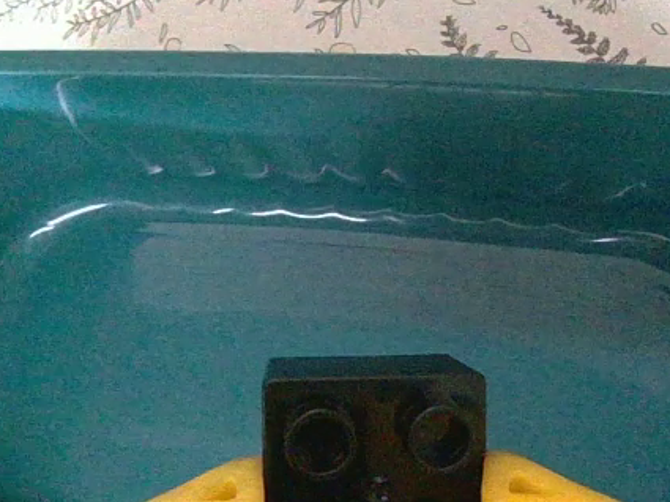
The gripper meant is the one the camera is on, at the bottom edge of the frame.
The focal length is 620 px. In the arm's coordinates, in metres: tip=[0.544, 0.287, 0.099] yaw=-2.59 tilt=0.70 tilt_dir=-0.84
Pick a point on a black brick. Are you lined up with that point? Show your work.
Black brick: pixel (375, 477)
Where the gripper would land if lowered vertically: (368, 493)
Error right in the image ≈ 0.003 m
Error up in the image ≈ 0.003 m
Image right, in the arm's axes = (cos(yaw), sin(yaw)) = (cos(-2.59), sin(-2.59)) = (-0.852, -0.524)
Image up, in the arm's axes = (-sin(yaw), cos(yaw)) = (0.524, -0.852)
Move = error right × image right + error up × image up = 0.003 × (-0.852, -0.524) + 0.003 × (0.524, -0.852) = (-0.001, -0.004) m
Goal = tip + move = (0.544, 0.287) + (-0.001, -0.004) = (0.543, 0.283) m
Length of the move = √((-0.001)² + (-0.004)²) = 0.004 m
Lined up (within 0.02 m)? 0.004 < 0.02, so yes
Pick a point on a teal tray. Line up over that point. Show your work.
Teal tray: pixel (327, 182)
Where the gripper would land if lowered vertically: (368, 493)
Error right in the image ≈ -0.017 m
Error up in the image ≈ 0.070 m
Image right, in the arm's axes = (cos(yaw), sin(yaw)) = (cos(-2.59), sin(-2.59)) = (-0.852, -0.524)
Image up, in the arm's axes = (-sin(yaw), cos(yaw)) = (0.524, -0.852)
Move = error right × image right + error up × image up = -0.017 × (-0.852, -0.524) + 0.070 × (0.524, -0.852) = (0.051, -0.051) m
Goal = tip + move = (0.544, 0.287) + (0.051, -0.051) = (0.595, 0.236) m
Length of the move = √(0.051² + (-0.051)²) = 0.072 m
Lined up already (within 0.02 m)? 0.072 ≥ 0.02, so no
